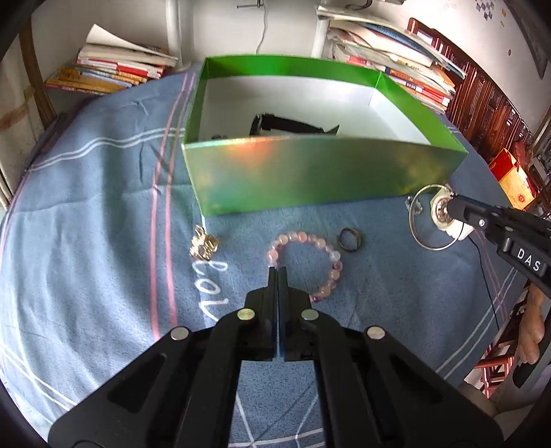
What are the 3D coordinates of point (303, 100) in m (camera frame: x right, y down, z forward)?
(0.044, -0.181, 0.284)

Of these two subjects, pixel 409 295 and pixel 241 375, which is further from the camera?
pixel 409 295

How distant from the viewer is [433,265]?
160 millimetres

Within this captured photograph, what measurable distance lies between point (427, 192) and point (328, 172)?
0.521ft

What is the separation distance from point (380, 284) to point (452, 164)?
158 mm

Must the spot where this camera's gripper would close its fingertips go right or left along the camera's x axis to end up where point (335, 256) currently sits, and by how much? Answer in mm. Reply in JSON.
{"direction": "right", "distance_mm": 48}

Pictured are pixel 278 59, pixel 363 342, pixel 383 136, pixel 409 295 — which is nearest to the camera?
pixel 363 342

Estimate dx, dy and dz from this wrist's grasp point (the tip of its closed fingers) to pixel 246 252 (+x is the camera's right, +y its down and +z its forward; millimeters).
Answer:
(-21, -10, 24)

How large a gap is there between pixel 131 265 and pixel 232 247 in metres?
0.085

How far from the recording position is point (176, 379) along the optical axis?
4.7cm

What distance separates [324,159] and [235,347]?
0.119m

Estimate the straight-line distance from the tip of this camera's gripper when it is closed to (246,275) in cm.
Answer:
2.6

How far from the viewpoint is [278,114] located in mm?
256

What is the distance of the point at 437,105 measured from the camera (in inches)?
14.16

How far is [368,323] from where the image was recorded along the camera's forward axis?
132 millimetres

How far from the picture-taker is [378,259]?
161 millimetres

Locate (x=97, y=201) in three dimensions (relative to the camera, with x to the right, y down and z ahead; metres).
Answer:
(-0.181, -0.018, 0.159)

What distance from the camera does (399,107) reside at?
244 mm

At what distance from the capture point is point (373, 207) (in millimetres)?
190

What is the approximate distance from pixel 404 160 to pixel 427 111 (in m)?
0.138

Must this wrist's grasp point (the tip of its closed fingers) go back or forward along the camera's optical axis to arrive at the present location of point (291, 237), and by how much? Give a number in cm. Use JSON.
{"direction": "forward", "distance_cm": 3.5}

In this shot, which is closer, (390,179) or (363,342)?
(363,342)

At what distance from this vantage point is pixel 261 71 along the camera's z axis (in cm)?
23.9

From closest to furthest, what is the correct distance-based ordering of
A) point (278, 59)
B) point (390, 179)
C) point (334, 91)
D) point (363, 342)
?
point (363, 342) < point (390, 179) < point (278, 59) < point (334, 91)

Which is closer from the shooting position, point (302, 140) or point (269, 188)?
point (302, 140)

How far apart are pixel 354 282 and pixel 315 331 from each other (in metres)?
0.091

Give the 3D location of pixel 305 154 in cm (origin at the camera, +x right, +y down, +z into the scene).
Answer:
(1.9, -4.0, 12.7)
